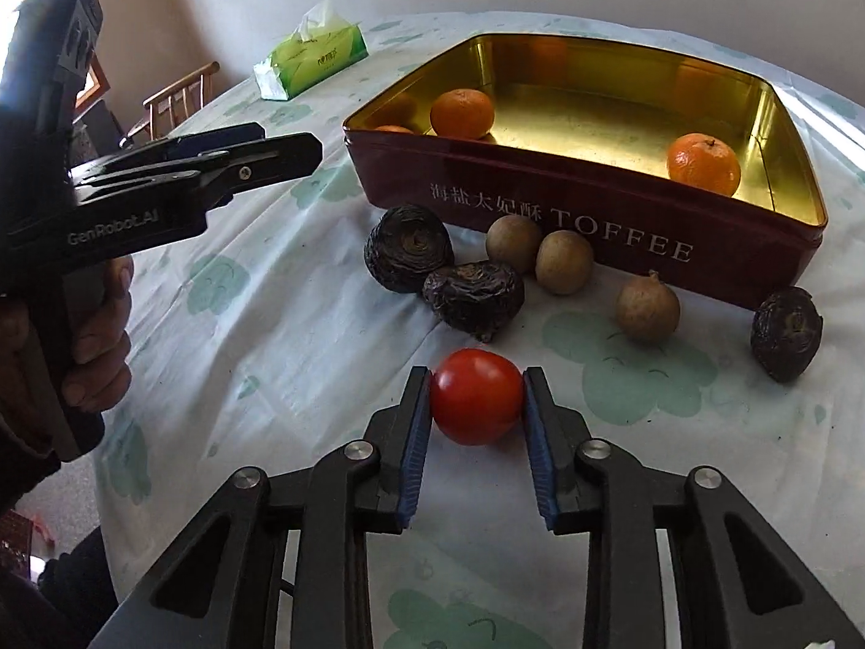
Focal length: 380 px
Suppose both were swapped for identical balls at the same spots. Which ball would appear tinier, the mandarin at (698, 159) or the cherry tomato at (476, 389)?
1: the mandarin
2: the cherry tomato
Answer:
1
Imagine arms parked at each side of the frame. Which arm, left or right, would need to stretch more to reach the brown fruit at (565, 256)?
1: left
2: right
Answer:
1
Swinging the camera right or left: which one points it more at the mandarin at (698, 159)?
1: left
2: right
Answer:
2
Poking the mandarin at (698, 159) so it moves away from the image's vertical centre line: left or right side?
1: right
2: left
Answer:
2
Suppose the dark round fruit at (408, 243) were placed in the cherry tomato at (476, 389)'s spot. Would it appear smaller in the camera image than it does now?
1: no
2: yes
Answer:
1
